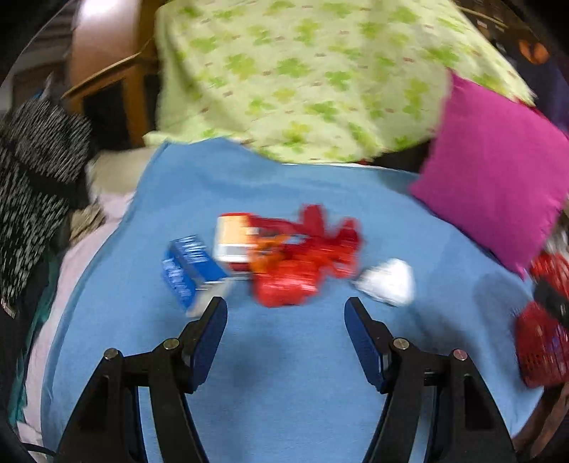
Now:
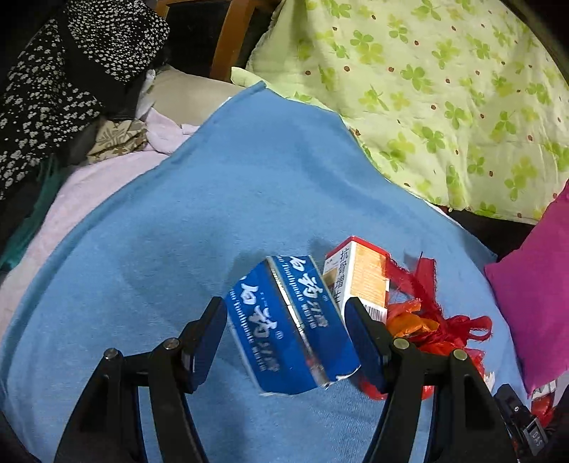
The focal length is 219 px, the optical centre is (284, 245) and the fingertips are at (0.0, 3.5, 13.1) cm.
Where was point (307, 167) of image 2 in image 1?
[219, 187]
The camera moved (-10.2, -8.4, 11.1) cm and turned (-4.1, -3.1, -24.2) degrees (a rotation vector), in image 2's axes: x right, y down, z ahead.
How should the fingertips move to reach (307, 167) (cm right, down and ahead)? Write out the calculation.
Match in image 1: (219, 187)
Lens distortion: too large to triangulate
Depth ≈ 33.2 cm
Right of the camera ≈ 3.7 cm
Down from the camera ≈ -12.2 cm
From the fingertips = (right, down, depth) − fingertips = (3.7, -12.2, 33.2) − (0.0, 3.5, 13.1) = (3.7, -15.7, 20.1) cm
If I closed now, would that point be between the fingertips? no
